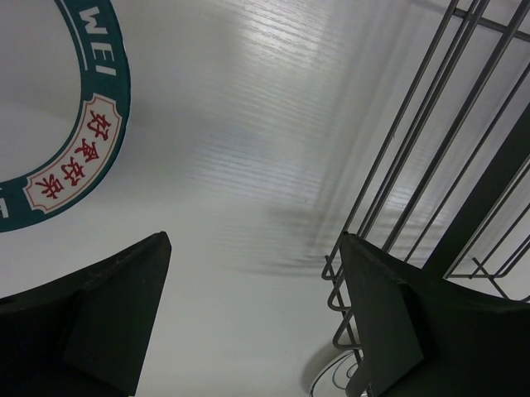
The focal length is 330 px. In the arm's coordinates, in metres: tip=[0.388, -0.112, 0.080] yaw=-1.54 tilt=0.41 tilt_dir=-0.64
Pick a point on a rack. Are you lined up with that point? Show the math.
Rack: pixel (499, 188)
Going straight down, the gripper lands at: (228, 172)
Error right in the picture ≈ 0.075 m
Error up in the picture ≈ 0.041 m (measured in the arm's xy plane; from this camera angle, the point appears below the landing spot)
Picture right, in the arm's axes = (cos(yaw), sin(yaw)) = (cos(-1.54), sin(-1.54)) = (0.031, -1.000)
Picture up, in the arm's axes = (-sin(yaw), cos(yaw)) = (1.000, 0.031)
Move = error right × picture right + error up × picture up = 0.075 × (0.031, -1.000) + 0.041 × (1.000, 0.031) = (0.043, -0.074) m
Target = tip + move = (0.388, -0.112) + (0.043, -0.074) = (0.431, -0.186) m
Distance to move = √(0.043² + (-0.074)²) = 0.086 m
Lined up (within 0.02 m)? 0.086 ≥ 0.02, so no
